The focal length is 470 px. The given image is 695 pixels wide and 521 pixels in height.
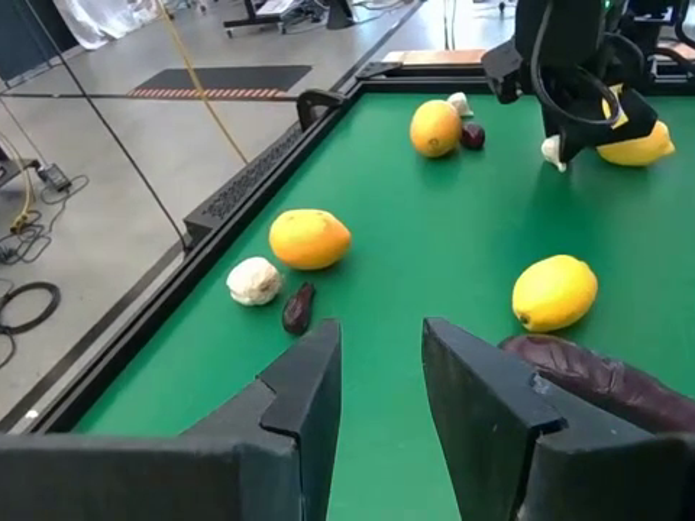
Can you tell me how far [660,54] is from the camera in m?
0.587

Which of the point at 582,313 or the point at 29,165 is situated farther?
the point at 29,165

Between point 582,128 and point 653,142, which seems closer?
point 582,128

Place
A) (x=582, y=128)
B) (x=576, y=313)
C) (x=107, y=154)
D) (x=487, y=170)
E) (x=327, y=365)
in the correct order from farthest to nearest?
(x=107, y=154), (x=487, y=170), (x=582, y=128), (x=576, y=313), (x=327, y=365)

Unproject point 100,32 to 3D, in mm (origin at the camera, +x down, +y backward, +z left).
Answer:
(-2326, -4725, 2520)

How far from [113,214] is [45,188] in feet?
2.294

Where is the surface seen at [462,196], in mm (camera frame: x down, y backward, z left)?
(-68, -503, -122)

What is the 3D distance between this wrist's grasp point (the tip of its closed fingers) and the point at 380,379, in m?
0.254

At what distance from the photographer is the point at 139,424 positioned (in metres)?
0.360

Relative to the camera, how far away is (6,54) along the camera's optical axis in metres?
4.123

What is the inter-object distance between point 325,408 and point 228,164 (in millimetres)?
2562

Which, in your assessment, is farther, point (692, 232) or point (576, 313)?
point (692, 232)

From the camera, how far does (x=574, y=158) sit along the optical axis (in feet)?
1.689

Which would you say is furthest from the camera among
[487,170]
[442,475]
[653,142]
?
[487,170]

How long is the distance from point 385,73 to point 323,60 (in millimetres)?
2833

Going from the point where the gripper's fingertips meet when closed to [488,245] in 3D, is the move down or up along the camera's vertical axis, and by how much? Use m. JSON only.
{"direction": "up", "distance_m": 0.034}

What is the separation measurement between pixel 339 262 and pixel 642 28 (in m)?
0.466

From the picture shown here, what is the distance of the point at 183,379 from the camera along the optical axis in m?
0.385

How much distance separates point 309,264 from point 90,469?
0.398m

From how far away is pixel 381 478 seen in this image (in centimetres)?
29.8

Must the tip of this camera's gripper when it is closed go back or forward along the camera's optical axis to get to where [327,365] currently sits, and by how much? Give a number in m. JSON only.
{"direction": "back", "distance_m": 0.030}

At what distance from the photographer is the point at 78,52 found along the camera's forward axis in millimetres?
4910

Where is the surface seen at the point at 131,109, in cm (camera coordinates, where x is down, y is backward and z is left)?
(-110.5, -339.5, 158.3)

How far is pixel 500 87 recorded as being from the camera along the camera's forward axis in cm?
41.5

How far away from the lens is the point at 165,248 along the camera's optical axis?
2027 mm

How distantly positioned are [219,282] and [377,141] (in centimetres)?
29.1

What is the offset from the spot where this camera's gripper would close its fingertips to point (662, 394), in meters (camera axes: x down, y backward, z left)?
(0.058, -0.166, -0.177)
